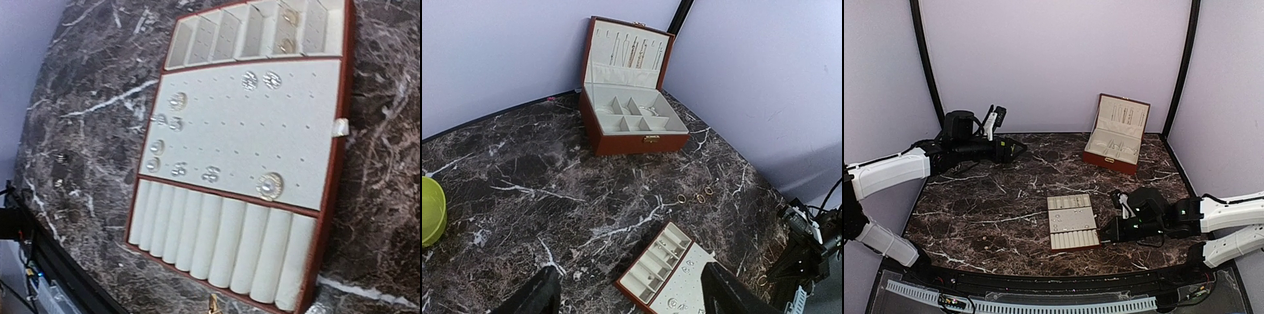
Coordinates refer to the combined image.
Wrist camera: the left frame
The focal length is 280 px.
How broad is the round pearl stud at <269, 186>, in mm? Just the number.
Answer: 16
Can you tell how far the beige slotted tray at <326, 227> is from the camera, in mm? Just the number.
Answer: 145
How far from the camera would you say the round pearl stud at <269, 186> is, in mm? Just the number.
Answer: 153
